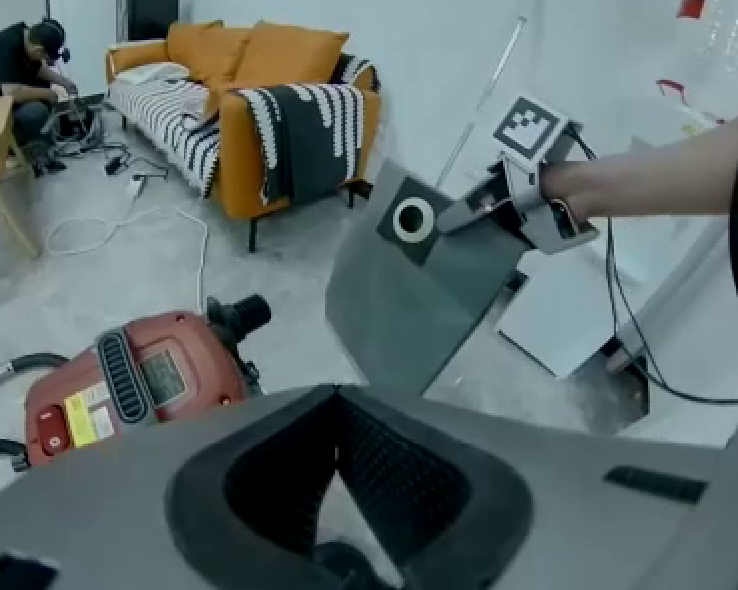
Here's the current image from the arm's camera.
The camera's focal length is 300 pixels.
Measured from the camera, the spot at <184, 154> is 844 millimeters away.
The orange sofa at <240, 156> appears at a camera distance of 733 millimeters.
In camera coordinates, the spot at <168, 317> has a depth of 331 millimeters.
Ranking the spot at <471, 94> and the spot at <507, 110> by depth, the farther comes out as the spot at <471, 94>.
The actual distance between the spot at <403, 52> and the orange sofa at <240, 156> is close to 792 millimeters.
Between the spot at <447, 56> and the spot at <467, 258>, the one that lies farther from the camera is the spot at <447, 56>.
